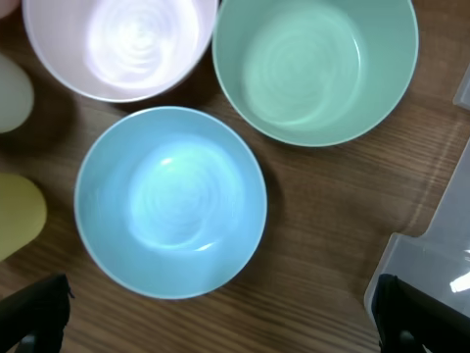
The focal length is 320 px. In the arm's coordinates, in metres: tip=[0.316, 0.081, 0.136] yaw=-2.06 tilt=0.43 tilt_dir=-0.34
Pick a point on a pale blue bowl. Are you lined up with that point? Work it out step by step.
Pale blue bowl: pixel (170, 202)
Spot straight below the gripper: (234, 217)
Gap right in the image ~ -0.048 m
Gap up in the image ~ 0.010 m
Image right, in the arm's axes = (cos(yaw), sin(yaw)) = (cos(-2.06), sin(-2.06)) = (-0.470, -0.883)
Image up, in the arm's axes = (-sin(yaw), cos(yaw)) = (0.883, -0.470)
Move = gap right * image right + gap up * image up = -0.048 * (-0.470, -0.883) + 0.010 * (0.883, -0.470) = (0.031, 0.038) m
Goal = tip + move = (0.316, 0.081) + (0.031, 0.038) = (0.347, 0.119) m
Distance to move = sqrt(0.031**2 + 0.038**2) = 0.049 m
Lined up (within 0.02 m)? 0.049 >= 0.02, so no
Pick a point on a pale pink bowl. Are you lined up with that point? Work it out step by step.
Pale pink bowl: pixel (120, 48)
Spot straight below the gripper: (234, 217)
Gap right in the image ~ -0.087 m
Gap up in the image ~ 0.125 m
Image right, in the arm's axes = (cos(yaw), sin(yaw)) = (cos(-2.06), sin(-2.06)) = (-0.470, -0.883)
Image up, in the arm's axes = (-sin(yaw), cos(yaw)) = (0.883, -0.470)
Move = gap right * image right + gap up * image up = -0.087 * (-0.470, -0.883) + 0.125 * (0.883, -0.470) = (0.151, 0.018) m
Goal = tip + move = (0.316, 0.081) + (0.151, 0.018) = (0.467, 0.099) m
Distance to move = sqrt(0.151**2 + 0.018**2) = 0.152 m
Lined up (within 0.02 m)? 0.152 >= 0.02, so no
